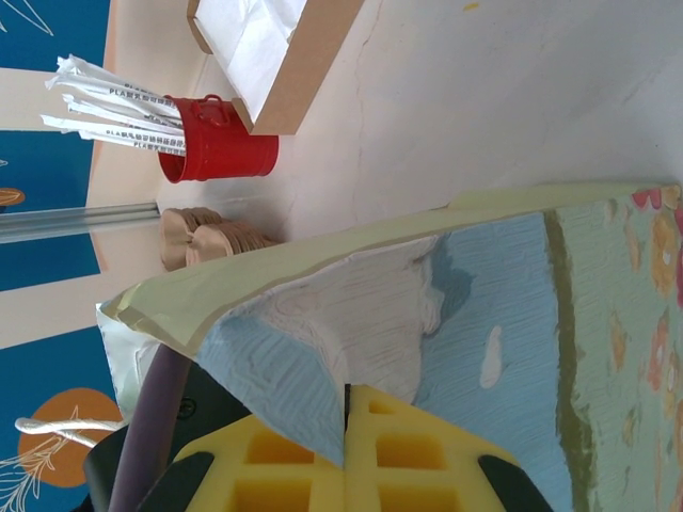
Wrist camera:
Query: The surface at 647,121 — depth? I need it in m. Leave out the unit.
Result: 0.226
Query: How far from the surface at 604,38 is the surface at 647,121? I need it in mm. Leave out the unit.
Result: 53
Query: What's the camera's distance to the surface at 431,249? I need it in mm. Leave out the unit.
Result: 121
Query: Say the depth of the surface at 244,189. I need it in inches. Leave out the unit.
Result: 23.3
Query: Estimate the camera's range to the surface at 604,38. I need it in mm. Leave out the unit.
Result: 235
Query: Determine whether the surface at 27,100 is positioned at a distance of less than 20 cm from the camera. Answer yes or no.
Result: no
